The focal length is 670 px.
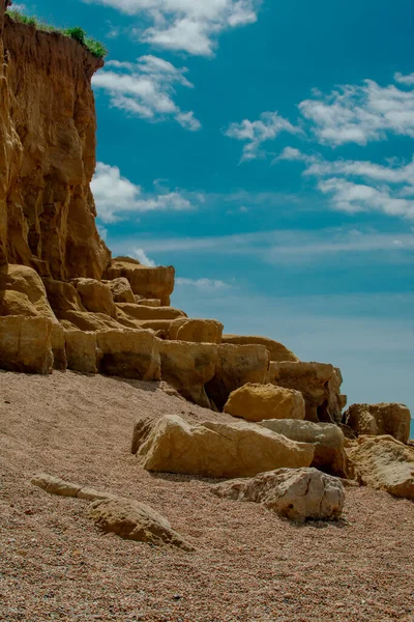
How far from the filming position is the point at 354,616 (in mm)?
3744

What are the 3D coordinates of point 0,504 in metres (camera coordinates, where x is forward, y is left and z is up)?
(4.62, 1.43, -1.33)

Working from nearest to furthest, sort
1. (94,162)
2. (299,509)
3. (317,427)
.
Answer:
(299,509) < (317,427) < (94,162)

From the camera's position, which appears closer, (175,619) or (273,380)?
(175,619)

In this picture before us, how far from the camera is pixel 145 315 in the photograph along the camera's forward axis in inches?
834

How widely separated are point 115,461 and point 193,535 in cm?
230

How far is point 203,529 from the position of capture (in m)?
5.27

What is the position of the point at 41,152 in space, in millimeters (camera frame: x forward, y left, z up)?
(21578, 5323, 5089)

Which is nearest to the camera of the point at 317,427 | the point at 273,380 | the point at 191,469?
the point at 191,469

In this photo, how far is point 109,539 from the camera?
4.50 metres

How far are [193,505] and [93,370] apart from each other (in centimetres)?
728

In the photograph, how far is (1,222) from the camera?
16.9 m

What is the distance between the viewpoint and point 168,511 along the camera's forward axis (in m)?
5.64

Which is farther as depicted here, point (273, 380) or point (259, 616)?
point (273, 380)

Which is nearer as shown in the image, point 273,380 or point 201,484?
point 201,484

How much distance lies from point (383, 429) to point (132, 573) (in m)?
15.4

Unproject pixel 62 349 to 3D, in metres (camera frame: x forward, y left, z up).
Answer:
(12.30, 2.65, -0.71)

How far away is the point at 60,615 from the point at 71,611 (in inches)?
3.0

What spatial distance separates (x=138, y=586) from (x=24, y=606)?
2.41 ft

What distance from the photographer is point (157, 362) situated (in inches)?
555

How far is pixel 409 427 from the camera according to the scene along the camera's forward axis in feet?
58.9

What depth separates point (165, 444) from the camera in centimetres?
716

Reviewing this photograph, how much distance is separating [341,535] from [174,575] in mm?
2130
